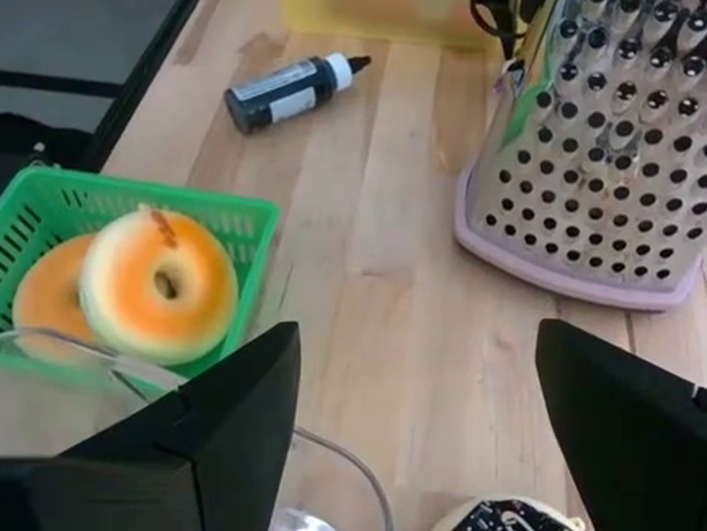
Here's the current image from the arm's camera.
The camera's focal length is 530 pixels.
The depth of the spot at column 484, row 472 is 10.7 in.
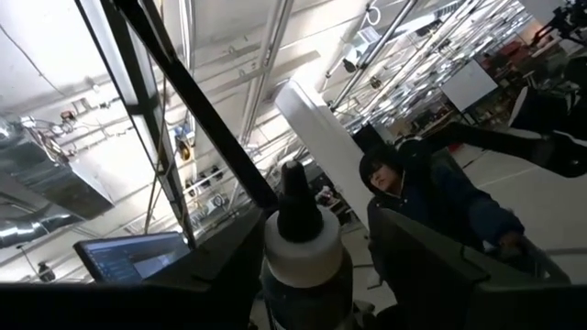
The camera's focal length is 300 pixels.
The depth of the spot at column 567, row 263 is 71.3 in.
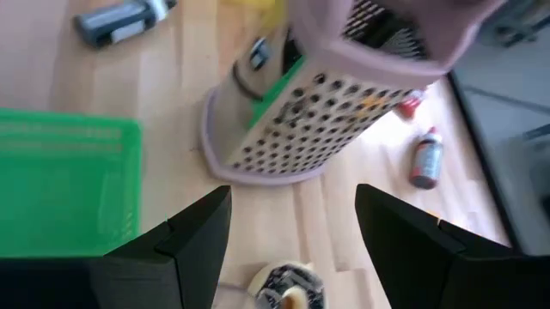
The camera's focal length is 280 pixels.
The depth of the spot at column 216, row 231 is 3.4 in.
